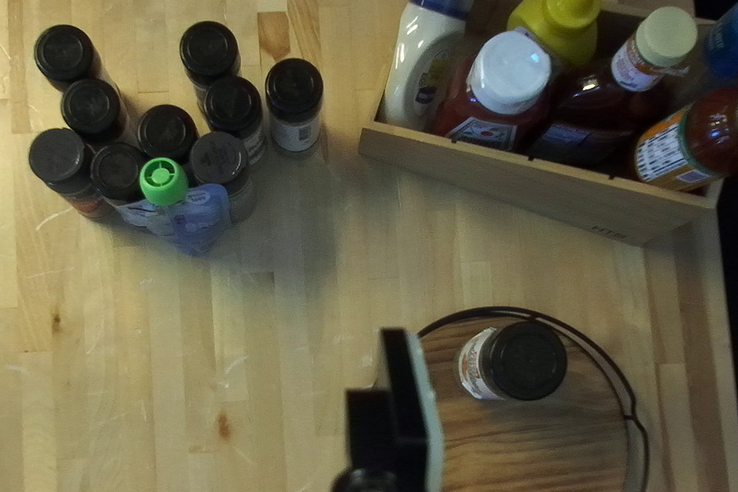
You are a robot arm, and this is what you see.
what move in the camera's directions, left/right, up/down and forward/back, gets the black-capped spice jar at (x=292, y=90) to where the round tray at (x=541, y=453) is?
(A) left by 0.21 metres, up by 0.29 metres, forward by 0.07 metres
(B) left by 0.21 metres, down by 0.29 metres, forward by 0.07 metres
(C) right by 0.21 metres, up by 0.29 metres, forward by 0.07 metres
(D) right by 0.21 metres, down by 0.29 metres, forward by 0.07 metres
(D) right by 0.21 metres, down by 0.29 metres, forward by 0.07 metres
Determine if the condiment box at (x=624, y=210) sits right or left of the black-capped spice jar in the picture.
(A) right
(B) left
(A) right
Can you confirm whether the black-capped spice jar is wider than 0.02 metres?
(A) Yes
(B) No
(A) Yes
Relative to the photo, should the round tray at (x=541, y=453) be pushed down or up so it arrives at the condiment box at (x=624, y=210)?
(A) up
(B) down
(A) up
